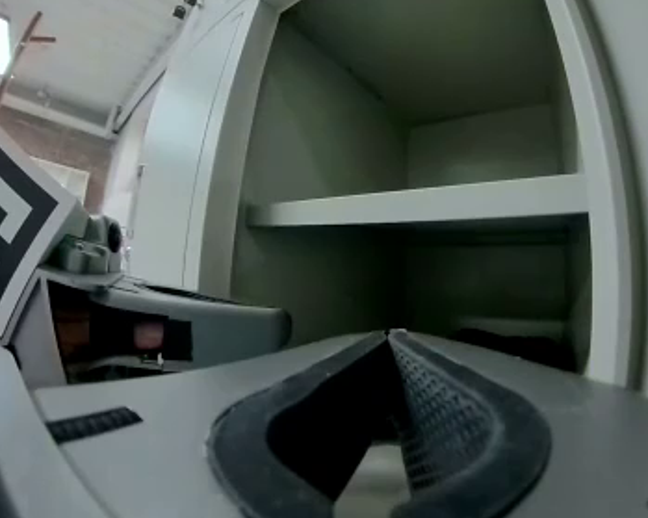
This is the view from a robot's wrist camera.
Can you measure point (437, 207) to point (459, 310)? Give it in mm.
390 millimeters
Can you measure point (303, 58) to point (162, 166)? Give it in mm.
221 millimeters
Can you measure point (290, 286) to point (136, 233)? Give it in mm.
236 millimeters
